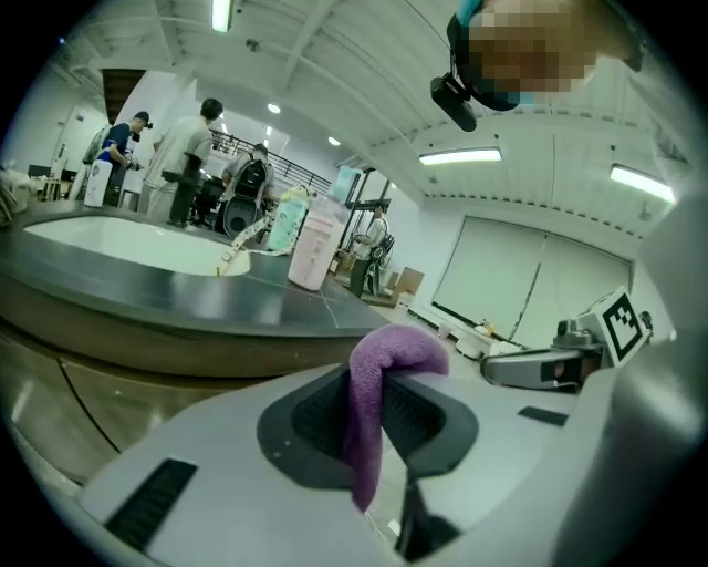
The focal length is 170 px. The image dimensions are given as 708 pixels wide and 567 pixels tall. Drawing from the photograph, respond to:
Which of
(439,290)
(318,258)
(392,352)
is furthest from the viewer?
(439,290)

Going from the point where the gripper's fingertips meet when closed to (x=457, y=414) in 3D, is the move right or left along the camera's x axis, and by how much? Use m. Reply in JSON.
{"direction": "right", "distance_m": 0.031}

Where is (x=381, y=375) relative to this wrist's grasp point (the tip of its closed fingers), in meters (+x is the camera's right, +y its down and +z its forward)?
(0.006, 0.000, -0.022)

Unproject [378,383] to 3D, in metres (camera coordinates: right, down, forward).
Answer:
(0.013, 0.058, 0.088)

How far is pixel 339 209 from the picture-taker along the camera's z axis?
0.218 m

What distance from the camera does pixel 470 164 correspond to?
2.034 m

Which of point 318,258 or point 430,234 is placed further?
point 430,234

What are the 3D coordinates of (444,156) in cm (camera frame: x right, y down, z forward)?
(117.1, -170.6, 178.5)

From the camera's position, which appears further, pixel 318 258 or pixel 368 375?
pixel 318 258

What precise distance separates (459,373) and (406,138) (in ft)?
10.435

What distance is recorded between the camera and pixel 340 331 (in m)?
0.167

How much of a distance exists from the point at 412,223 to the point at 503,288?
261.6cm

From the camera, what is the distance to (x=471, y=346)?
235.9 cm

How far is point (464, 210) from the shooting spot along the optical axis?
3110mm

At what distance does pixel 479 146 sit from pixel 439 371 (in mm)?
2860

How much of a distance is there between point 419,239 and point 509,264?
6.656 ft

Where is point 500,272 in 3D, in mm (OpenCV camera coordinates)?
(2650, -192, 2536)

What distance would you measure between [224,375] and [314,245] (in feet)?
0.594

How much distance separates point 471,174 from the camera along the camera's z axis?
2.247m

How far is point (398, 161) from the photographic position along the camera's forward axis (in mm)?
2805

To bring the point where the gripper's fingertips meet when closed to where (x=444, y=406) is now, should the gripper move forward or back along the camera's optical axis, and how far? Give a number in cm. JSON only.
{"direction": "back", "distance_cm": 5.6}

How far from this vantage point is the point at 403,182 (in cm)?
332.1

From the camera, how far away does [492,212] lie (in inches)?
104.58

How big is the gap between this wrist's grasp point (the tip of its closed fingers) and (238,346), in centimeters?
10.4

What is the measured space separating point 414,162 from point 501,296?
116.23 inches

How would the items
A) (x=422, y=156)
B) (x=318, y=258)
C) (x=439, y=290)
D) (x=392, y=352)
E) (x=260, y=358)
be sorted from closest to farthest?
(x=392, y=352) → (x=260, y=358) → (x=318, y=258) → (x=422, y=156) → (x=439, y=290)

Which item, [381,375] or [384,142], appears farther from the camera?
[384,142]
